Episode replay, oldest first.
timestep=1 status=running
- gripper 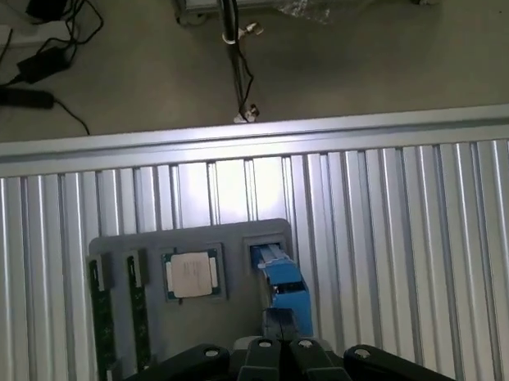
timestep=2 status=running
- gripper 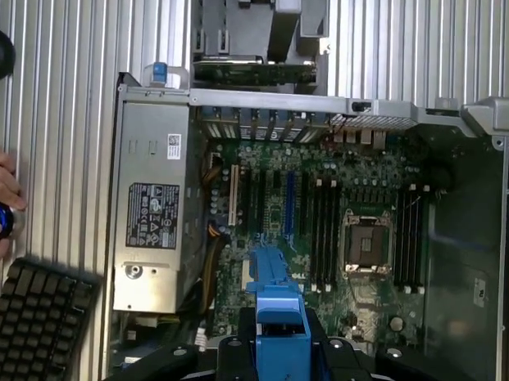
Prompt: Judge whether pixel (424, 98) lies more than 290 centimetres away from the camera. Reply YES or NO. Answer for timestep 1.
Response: NO

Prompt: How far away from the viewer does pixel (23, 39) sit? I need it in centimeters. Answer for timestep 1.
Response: 116.8 centimetres

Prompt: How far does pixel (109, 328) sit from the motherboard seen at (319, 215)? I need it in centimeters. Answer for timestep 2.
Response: 30.3 centimetres

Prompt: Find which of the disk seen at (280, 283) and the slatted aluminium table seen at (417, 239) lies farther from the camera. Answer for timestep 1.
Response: The slatted aluminium table

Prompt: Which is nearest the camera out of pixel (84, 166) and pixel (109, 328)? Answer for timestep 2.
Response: Pixel (109, 328)

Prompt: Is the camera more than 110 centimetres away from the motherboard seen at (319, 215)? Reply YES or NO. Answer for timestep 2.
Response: NO

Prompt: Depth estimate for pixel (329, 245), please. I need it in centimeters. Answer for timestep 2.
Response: 47.2 centimetres

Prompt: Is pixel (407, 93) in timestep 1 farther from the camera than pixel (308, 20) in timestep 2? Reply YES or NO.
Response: YES

